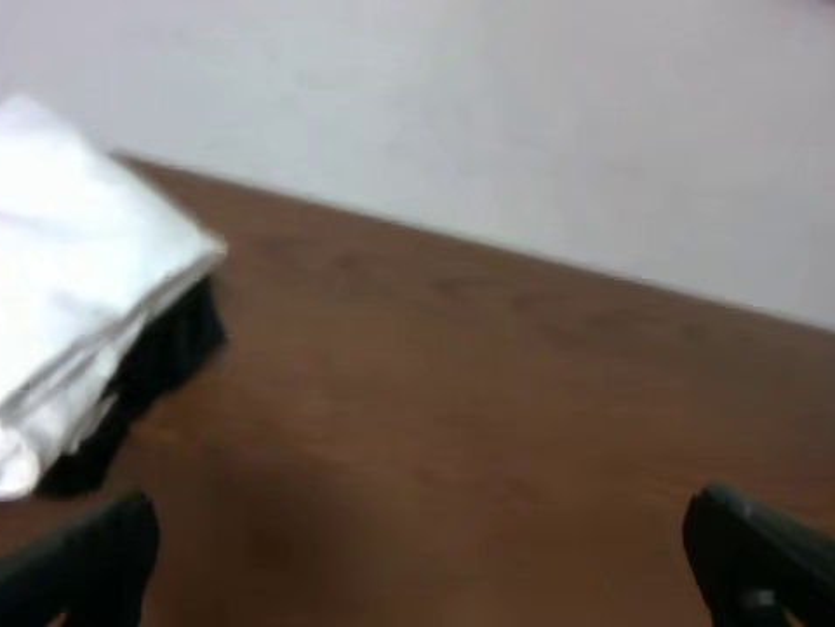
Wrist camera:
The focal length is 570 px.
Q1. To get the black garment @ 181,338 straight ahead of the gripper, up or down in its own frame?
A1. Down

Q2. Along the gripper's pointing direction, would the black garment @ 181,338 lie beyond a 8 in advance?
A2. Yep

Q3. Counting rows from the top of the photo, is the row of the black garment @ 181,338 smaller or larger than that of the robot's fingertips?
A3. Smaller

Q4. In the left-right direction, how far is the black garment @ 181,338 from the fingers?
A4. 6.8 in left

